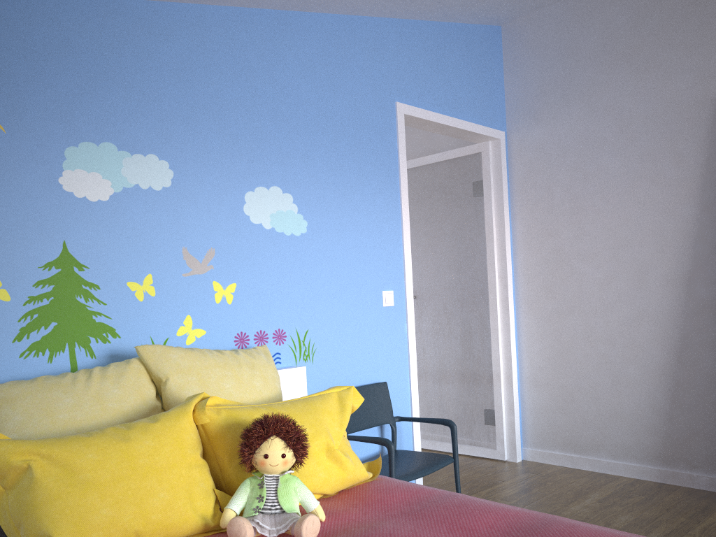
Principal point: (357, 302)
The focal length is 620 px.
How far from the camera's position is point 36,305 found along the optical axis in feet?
6.67

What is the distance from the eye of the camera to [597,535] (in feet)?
5.04

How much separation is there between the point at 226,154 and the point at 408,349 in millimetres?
1391

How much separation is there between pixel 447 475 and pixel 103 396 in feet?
7.96

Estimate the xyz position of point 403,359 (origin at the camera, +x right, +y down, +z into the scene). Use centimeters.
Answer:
(24, 30, 326)

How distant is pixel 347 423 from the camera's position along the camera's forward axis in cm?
206

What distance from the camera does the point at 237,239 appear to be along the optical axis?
2.58 meters

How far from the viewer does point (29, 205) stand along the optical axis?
2028 millimetres

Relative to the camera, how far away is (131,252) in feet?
7.42

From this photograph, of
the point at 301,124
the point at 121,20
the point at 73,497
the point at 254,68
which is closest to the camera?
the point at 73,497

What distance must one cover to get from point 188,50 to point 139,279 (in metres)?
0.94

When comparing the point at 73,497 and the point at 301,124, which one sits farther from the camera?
the point at 301,124

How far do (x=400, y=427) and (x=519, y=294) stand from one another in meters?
1.34

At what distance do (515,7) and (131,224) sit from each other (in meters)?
2.66

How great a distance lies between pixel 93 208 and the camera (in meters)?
2.17

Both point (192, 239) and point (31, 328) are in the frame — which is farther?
point (192, 239)

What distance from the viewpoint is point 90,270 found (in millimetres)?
2159

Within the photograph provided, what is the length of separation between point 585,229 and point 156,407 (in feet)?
8.94

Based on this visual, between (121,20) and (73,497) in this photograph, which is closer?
(73,497)

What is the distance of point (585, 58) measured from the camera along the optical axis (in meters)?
3.63

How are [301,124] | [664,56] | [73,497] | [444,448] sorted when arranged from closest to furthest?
[73,497] → [301,124] → [664,56] → [444,448]

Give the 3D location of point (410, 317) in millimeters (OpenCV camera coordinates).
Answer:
(281, 77, 3298)

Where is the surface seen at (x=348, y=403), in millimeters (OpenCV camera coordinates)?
(-33, 349, 2137)
